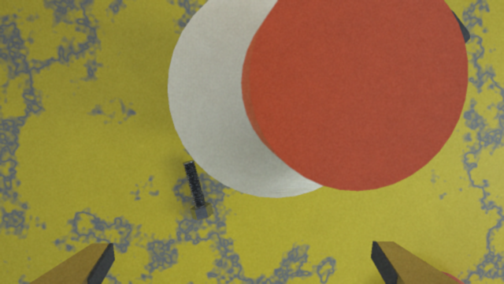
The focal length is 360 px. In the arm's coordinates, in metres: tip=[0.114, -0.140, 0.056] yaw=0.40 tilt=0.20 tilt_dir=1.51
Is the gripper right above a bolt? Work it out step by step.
Bolt: pixel (197, 193)
Where the gripper would land: (229, 184)
Offset right in the image ~ -0.022 m
Offset up in the image ~ -0.004 m
Image right, in the arm's axes = (cos(yaw), sin(yaw)) = (cos(0.40), sin(0.40)) = (0.921, 0.389)
Image up, in the arm's axes = (-sin(yaw), cos(yaw)) = (-0.389, 0.921)
Move = offset right * image right + offset up * image up = -0.022 * (0.921, 0.389) + (-0.004) * (-0.389, 0.921) = (-0.019, -0.012) m
Goal = tip + move = (0.114, -0.140) + (-0.019, -0.012) = (0.095, -0.152) m
Distance to move = sqrt((-0.019)**2 + (-0.012)**2) = 0.022 m
Lined up (within 0.02 m)? 0.022 >= 0.02, so no
